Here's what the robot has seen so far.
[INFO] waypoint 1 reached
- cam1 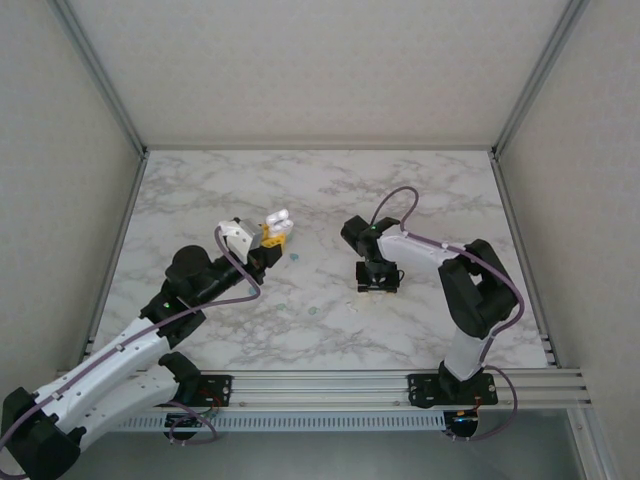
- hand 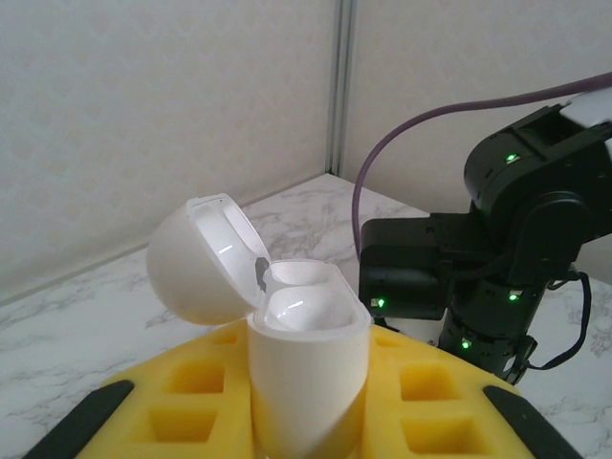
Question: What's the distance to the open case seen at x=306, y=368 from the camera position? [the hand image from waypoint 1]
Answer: about 5.5 cm

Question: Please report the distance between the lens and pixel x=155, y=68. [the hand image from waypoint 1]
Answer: about 55.7 cm

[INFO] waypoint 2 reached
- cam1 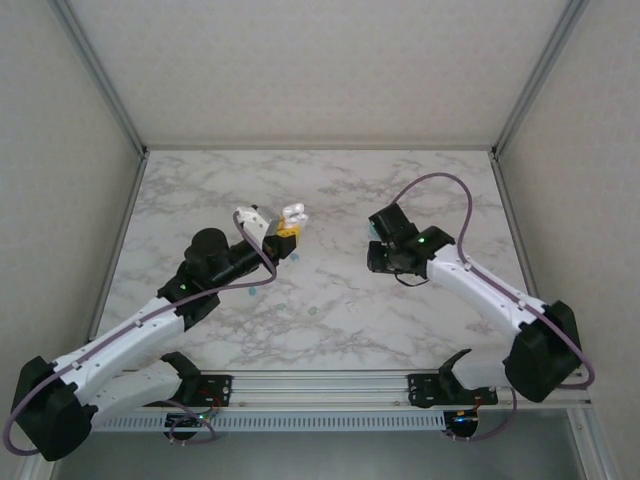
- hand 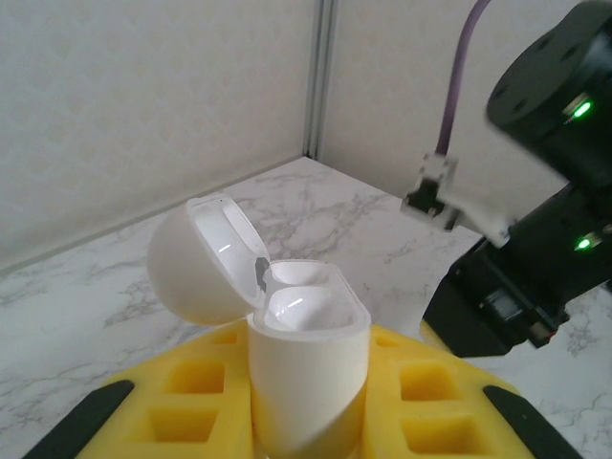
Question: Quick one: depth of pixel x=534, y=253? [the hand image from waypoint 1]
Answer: about 20.3 cm

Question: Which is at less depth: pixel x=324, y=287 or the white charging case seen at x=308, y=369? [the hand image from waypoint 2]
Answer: the white charging case seen at x=308, y=369

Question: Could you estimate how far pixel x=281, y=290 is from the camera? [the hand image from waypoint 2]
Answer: about 7.4 cm

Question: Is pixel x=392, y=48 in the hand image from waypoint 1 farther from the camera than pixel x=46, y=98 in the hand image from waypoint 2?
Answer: yes

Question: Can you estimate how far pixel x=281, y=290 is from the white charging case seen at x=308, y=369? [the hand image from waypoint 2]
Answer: about 2.2 cm

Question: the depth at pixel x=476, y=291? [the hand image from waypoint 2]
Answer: about 24.1 cm

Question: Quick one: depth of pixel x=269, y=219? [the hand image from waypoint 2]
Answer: about 64.8 cm

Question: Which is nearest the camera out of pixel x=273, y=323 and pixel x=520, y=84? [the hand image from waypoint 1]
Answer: pixel x=273, y=323

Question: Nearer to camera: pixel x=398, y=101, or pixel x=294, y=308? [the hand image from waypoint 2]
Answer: pixel x=294, y=308

